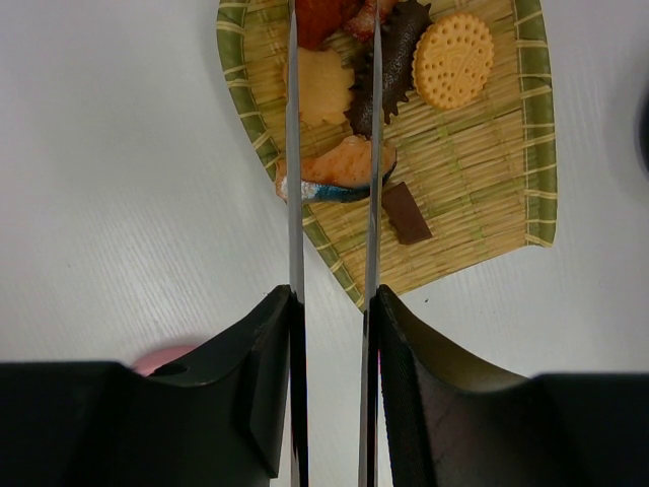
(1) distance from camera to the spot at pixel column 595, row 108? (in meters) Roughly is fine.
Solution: about 0.26 m
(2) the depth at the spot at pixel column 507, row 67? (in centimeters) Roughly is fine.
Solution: about 22 cm
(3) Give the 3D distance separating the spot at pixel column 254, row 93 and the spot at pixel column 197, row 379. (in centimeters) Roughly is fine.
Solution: about 18 cm
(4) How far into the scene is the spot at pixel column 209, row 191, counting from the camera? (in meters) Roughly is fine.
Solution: about 0.25 m
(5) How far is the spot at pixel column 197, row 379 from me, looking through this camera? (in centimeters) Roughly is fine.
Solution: about 6 cm
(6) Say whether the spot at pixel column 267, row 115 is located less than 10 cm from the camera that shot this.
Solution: no
